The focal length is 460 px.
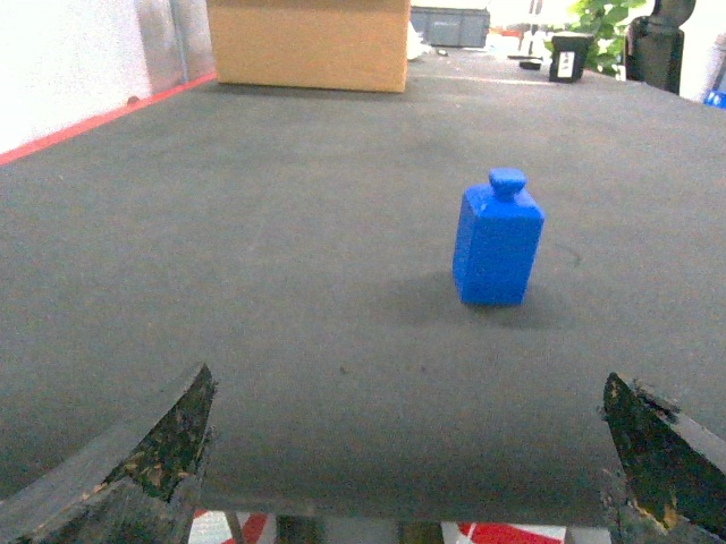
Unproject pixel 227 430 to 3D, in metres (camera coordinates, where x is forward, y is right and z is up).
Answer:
(0.237, -0.075, -0.076)

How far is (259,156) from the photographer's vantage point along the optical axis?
621mm

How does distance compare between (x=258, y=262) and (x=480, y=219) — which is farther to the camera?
(x=258, y=262)

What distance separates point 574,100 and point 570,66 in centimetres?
37.5

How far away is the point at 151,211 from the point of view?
451 mm

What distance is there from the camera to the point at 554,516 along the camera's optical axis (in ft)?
0.73

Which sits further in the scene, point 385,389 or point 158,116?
point 158,116

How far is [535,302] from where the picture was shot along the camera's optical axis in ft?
1.09

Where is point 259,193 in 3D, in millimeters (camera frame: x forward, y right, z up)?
(504, -126, 100)

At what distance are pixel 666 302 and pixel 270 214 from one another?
0.35 m

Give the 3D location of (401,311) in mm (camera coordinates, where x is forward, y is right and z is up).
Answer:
(319, 19, -19)

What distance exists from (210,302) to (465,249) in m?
0.18

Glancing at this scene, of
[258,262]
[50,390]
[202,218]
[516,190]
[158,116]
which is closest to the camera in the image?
[50,390]

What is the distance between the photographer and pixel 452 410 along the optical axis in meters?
0.25

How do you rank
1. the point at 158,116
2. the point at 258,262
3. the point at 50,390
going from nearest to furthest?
1. the point at 50,390
2. the point at 258,262
3. the point at 158,116

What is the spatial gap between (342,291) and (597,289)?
195 millimetres

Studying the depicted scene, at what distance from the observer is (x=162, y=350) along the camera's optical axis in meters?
0.28

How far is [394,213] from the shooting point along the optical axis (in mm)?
466

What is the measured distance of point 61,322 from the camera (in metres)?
0.30

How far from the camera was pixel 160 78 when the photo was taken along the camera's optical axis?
3.380 feet

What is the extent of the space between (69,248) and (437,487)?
351mm

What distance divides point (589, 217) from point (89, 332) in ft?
1.51

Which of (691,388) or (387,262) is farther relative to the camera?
(387,262)
